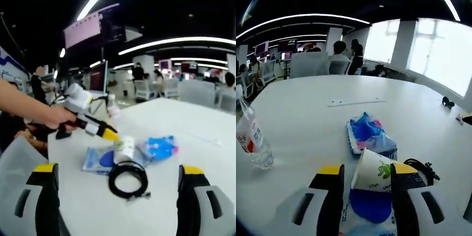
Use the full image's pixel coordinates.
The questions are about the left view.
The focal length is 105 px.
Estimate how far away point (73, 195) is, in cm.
20.7
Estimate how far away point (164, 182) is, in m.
0.221
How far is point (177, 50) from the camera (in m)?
3.822
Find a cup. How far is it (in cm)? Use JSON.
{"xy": [125, 147], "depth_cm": 29.1}
